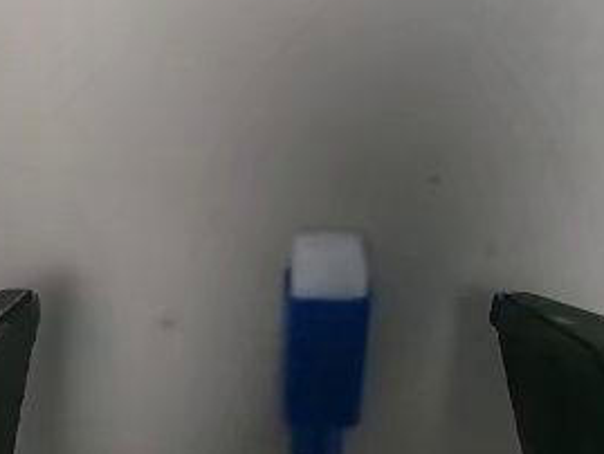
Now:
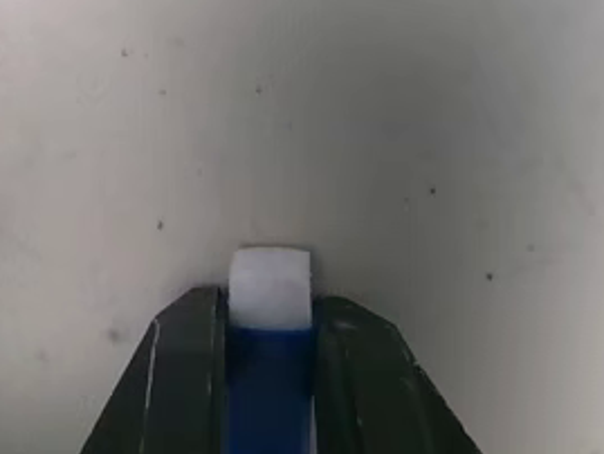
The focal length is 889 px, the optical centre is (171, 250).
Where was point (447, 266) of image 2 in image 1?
[454, 243]
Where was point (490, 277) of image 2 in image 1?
[492, 251]
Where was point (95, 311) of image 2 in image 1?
[148, 298]
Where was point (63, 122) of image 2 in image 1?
[117, 133]
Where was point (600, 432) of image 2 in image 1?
out of view
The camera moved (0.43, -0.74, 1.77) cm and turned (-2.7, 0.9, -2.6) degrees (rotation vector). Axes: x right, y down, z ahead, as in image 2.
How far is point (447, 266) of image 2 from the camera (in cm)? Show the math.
In image 1: (454, 243)
Lens distortion: small
With the camera's turn undone = (454, 243) rotated by (2.7, -0.9, 2.6) degrees = (440, 214)
Shift in y = 214 - 266 = -52 px
Pixels from centre = 214 - 250 = -36 px
Depth = (focal length * move down - pixels from centre * move ahead) / shift = (889 * (-0.74) - (-36) * 1.77) / (-52) = (-657.86 - (-63.72)) / (-52) = -594.14 / (-52) = 11.4 cm
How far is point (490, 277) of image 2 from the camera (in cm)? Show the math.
In image 1: (492, 251)
Lens distortion: small
With the camera's turn undone = (492, 251) rotated by (2.7, -0.9, 2.6) degrees = (477, 223)
Shift in y = 223 - 277 = -54 px
Pixels from centre = 223 - 250 = -27 px
Depth = (focal length * move down - pixels from centre * move ahead) / shift = (889 * (-0.74) - (-27) * 1.77) / (-54) = (-657.86 - (-47.79)) / (-54) = -610.07 / (-54) = 11.3 cm
